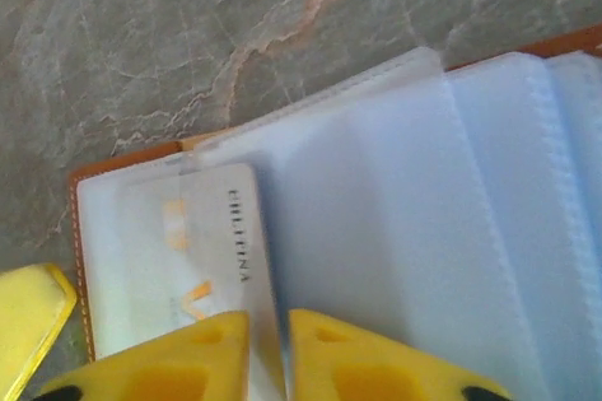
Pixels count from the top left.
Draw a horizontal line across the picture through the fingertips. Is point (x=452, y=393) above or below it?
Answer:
Below.
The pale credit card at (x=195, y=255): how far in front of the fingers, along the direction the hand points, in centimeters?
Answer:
Approx. 2.2 cm.
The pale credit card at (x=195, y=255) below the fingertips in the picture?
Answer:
No.
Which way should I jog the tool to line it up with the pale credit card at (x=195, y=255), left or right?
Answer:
Left.
